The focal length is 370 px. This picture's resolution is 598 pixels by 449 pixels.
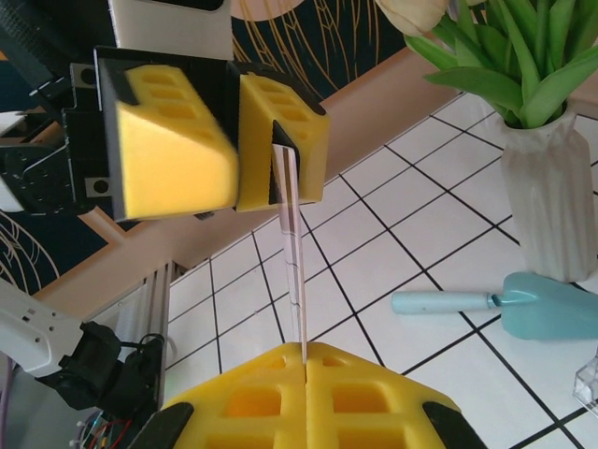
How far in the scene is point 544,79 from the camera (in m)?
0.215

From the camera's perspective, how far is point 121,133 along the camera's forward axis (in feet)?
0.334

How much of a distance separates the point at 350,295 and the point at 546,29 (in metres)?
0.348

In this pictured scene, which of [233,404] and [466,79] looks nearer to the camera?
[233,404]

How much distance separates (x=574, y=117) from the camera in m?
0.253

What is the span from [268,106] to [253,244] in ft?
1.842

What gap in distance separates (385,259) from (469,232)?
110 mm

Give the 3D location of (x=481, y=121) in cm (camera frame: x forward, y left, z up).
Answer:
(59.7, -29.8, 17.5)

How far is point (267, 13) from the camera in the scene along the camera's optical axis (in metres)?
0.608

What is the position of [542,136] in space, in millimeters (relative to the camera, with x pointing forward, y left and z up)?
(258, -172, 65)

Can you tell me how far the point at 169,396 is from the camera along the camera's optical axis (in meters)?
0.519

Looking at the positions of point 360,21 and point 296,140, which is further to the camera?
point 360,21

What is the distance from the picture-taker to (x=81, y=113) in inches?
5.75

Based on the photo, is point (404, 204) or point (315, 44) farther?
point (315, 44)

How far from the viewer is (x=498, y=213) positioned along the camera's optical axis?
0.452 meters

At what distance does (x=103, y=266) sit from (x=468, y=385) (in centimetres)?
71.1

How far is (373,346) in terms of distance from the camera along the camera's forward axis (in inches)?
16.28
